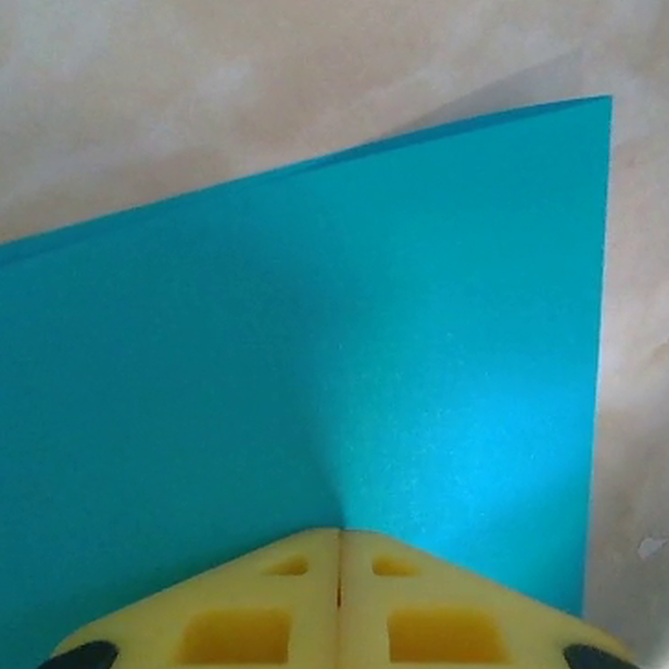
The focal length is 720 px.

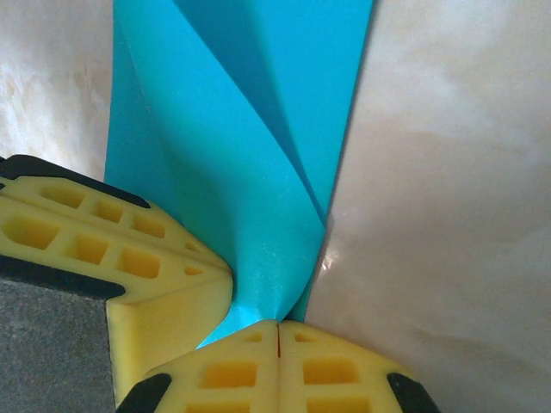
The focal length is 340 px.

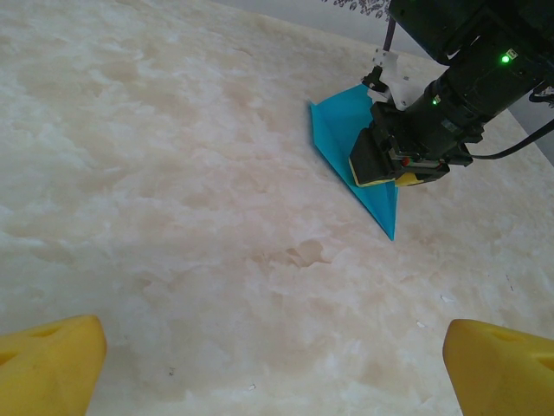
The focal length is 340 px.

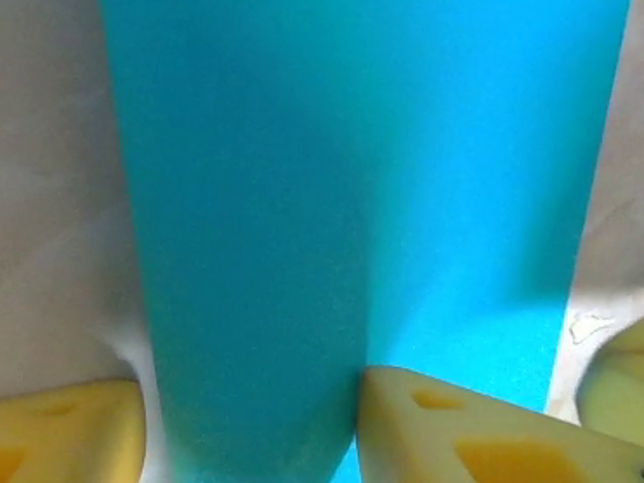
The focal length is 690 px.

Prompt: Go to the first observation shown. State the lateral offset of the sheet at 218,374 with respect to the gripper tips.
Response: left: 0.5 inches

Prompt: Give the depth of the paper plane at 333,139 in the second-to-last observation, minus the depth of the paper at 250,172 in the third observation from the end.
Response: 13.3 inches

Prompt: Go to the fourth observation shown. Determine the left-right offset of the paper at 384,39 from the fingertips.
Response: right: 0.7 inches

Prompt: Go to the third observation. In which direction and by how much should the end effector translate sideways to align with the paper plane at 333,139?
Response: right: 2.9 inches

